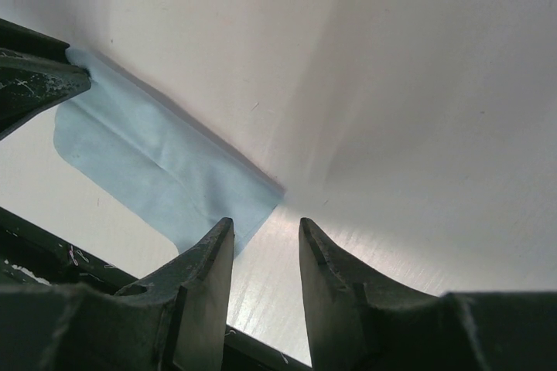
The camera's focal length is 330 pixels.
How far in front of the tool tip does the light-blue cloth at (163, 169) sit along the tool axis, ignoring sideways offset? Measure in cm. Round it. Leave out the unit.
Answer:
4
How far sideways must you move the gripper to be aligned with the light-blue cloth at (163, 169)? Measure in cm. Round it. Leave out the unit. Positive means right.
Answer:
-6
